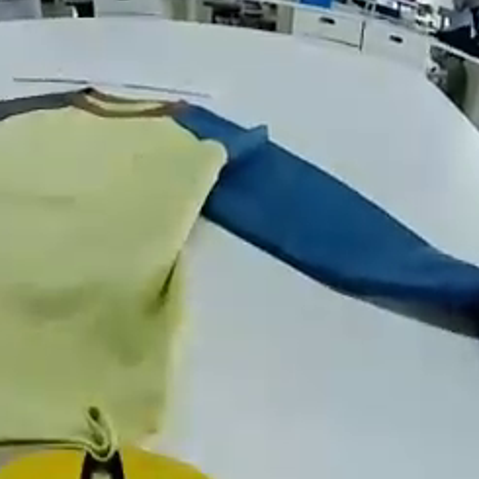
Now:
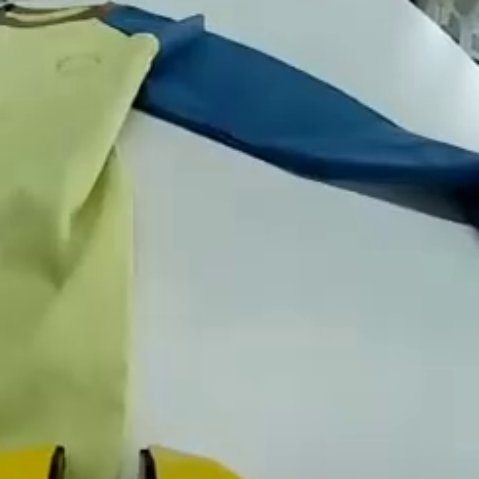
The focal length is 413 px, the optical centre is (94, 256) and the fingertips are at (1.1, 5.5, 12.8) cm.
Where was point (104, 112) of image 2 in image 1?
[175, 214]
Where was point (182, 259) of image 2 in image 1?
[228, 356]
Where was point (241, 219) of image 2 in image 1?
[281, 327]
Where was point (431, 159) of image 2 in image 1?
[454, 280]
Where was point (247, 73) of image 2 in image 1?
[301, 187]
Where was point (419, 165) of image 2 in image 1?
[442, 285]
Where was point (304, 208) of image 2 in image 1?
[338, 321]
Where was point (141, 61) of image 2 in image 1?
[211, 169]
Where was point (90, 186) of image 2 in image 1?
[159, 286]
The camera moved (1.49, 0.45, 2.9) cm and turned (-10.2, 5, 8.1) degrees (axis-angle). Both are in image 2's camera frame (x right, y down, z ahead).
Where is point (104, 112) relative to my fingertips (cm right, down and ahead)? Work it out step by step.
Match in image 1: (175, 214)
Lens distortion: small
Without the rotation = (175, 214) rotated by (10.2, -5, -8.1) degrees = (128, 130)
Shift in x = 128 - 104 = 24 px
Pixels from centre = 128 - 94 = 34 px
Depth = (focal length * move right - pixels from centre * move ahead) / shift = (413 * 1.49 - 34 * 2.9) / 24 = (615.37 - 98.6) / 24 = 516.77 / 24 = 21.5 cm
Right of the camera ≈ 0.5 cm
Down from the camera ≈ -7.9 cm
Offset = (right, down, depth) - fingertips = (0.5, -7.9, 21.5) - (1.1, 5.5, 12.8) = (-0.6, -13.4, 8.7) cm
Would the fingertips close on that exact spot? no
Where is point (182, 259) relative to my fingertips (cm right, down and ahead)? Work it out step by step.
Match in image 1: (228, 356)
Lens distortion: too large to triangulate
Estimated depth ≈ 16.3 cm
Right of the camera = (x - centre x) * depth / focal length = (182 - 94) * 16.3 / 413 = 3.5 cm
Down from the camera = (y - centre y) * depth / focal length = (259 - 256) * 16.3 / 413 = 0.1 cm
Offset = (right, down, depth) - fingertips = (3.5, 0.1, 16.3) - (1.1, 5.5, 12.8) = (2.4, -5.4, 3.5) cm
Would the fingertips close on that exact spot? no
